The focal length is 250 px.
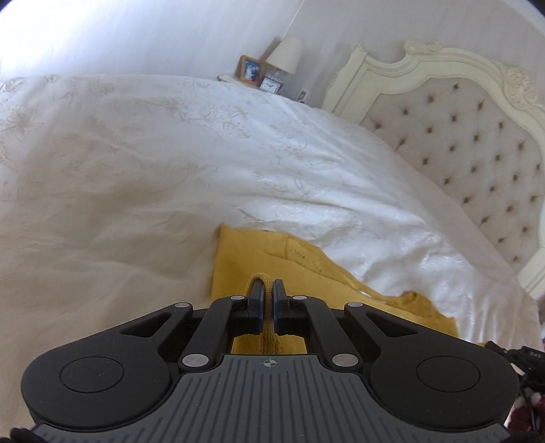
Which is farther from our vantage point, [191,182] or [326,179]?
[326,179]

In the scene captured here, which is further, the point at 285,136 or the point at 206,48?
the point at 206,48

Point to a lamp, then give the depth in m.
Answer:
(284, 56), 1.326 m

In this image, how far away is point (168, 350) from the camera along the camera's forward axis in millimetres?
68

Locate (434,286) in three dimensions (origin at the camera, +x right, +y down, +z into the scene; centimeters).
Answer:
(33.5, 12.2, 42.9)

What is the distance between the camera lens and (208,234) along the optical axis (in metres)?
0.253

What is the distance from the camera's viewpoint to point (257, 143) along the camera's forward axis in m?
0.467

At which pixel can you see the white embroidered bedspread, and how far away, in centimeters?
[136, 164], 26.8 centimeters

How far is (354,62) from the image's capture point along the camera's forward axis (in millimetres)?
1188

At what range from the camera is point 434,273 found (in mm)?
461

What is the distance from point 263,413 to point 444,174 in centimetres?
141.8

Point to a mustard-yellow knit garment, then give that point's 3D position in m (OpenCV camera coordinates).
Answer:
(307, 269), at (0.043, 0.050, 0.290)

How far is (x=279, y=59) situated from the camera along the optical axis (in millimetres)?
1336

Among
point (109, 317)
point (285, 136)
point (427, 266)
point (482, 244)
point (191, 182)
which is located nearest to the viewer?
point (109, 317)

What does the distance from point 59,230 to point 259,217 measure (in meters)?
0.226

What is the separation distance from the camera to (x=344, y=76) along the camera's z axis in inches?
49.36

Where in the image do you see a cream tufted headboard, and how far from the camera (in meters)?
[470, 143], 0.949 meters

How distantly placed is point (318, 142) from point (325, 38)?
1206mm

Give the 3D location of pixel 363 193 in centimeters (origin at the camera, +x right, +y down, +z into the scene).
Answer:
(20.7, -7.4, 53.8)

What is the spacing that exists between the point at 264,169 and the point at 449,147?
3.840ft

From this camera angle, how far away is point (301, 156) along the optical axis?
1.728 ft
